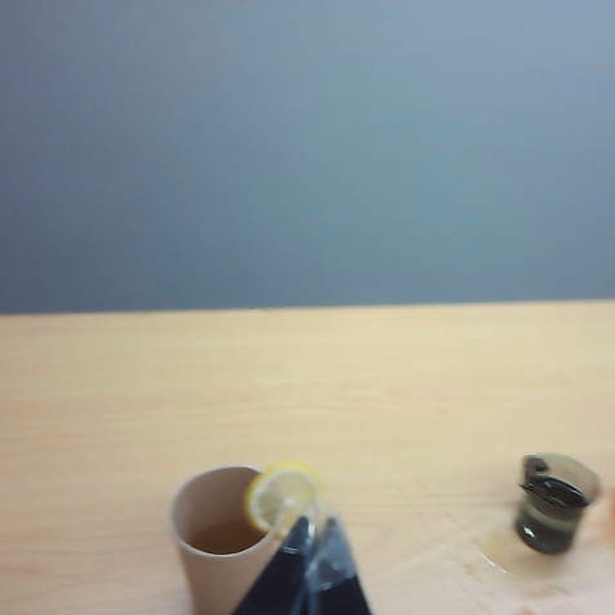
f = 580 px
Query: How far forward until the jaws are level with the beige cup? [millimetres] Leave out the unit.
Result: 228
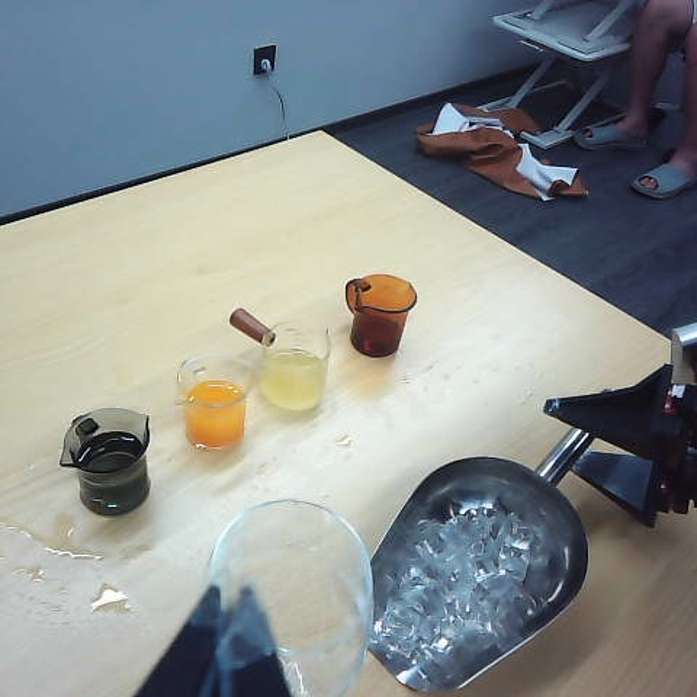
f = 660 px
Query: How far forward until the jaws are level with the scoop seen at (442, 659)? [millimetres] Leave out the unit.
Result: 206
